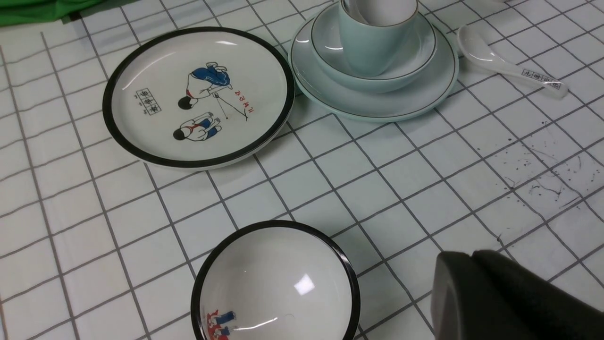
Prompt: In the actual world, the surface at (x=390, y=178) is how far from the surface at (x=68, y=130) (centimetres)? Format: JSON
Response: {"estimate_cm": 32.3}

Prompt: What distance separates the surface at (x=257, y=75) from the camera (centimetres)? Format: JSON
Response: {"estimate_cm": 46.1}

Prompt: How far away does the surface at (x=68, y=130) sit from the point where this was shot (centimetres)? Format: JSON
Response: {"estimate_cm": 43.1}

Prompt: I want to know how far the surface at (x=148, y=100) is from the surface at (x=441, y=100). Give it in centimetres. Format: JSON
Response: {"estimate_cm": 30.0}

